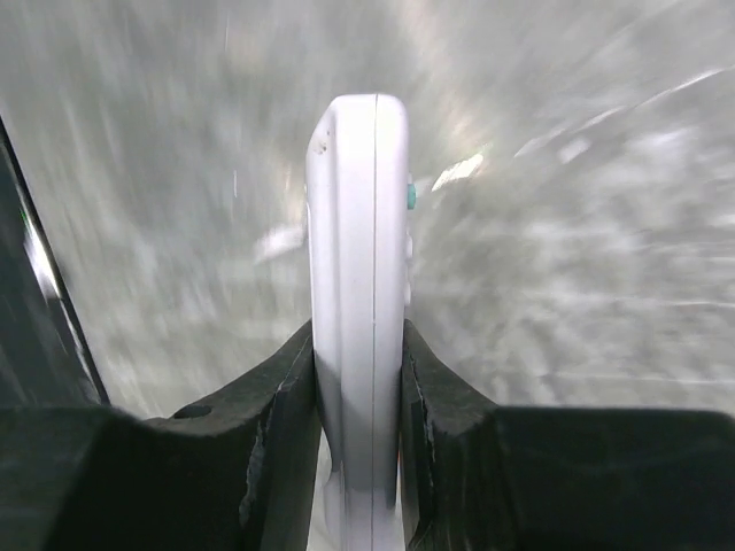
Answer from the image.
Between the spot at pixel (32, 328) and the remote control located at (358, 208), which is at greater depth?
The spot at pixel (32, 328)
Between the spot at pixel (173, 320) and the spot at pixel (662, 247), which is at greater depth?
The spot at pixel (173, 320)
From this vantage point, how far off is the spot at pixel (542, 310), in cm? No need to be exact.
20 centimetres
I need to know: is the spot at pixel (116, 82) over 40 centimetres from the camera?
No
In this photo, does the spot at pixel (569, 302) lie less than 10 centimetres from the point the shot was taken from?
No
